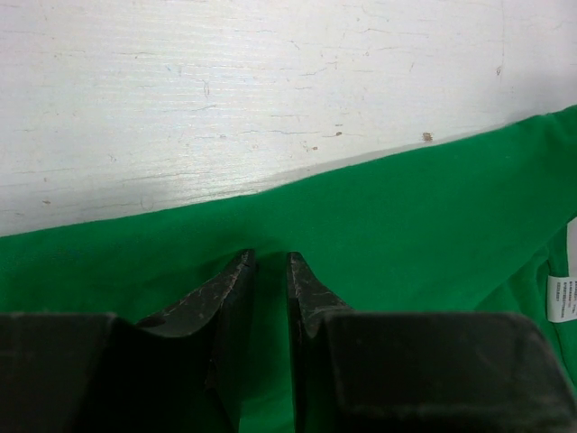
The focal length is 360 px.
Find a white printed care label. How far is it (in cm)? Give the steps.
Position in the image: (562, 289)
Edges: (562, 278), (562, 321)
Size in the image = 321 - 278 = 43 px
Real size ≈ 2.7 cm
Depth = focal length · real size / size in the image = 360 · 2.7 / 43 = 22.6 cm
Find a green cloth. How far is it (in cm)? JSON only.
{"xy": [455, 225], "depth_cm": 19.2}
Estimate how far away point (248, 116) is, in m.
0.16
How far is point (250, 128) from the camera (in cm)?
15.6
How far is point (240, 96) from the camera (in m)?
0.15
